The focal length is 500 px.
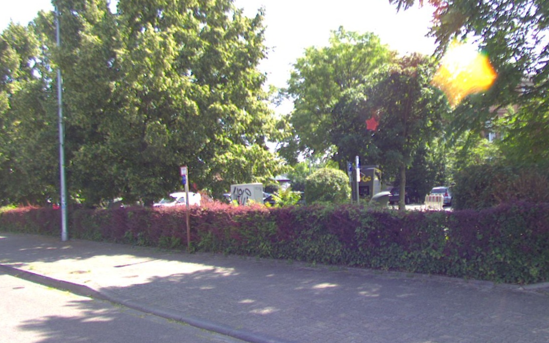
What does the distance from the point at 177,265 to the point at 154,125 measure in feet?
18.4

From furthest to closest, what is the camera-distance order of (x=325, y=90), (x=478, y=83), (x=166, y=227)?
1. (x=325, y=90)
2. (x=166, y=227)
3. (x=478, y=83)

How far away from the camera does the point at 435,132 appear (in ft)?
77.9

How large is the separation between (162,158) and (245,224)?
18.8 ft

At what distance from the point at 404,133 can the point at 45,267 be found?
59.5 feet

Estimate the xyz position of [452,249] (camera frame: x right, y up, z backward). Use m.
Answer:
(2.67, -1.13, -7.18)

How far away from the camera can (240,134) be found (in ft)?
59.9

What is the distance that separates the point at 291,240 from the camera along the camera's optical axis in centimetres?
962

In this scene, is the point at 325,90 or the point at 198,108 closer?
the point at 198,108

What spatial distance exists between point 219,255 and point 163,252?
7.01 ft

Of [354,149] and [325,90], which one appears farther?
[325,90]

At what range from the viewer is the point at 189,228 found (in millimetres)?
11966

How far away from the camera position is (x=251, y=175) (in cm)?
1571

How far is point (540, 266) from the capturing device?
21.0ft

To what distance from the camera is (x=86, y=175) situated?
1824 cm

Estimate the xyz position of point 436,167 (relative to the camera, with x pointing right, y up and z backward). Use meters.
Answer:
(14.37, 0.36, -42.84)

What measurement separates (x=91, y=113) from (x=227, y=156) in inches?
161

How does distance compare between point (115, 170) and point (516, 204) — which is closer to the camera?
point (516, 204)

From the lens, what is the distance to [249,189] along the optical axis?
1377 centimetres

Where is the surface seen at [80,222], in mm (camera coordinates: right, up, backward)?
(-6118, -1617, -16628)

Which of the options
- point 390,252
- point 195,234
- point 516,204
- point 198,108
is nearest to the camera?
point 516,204

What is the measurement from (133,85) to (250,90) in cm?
412

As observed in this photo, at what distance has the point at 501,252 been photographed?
21.8 feet
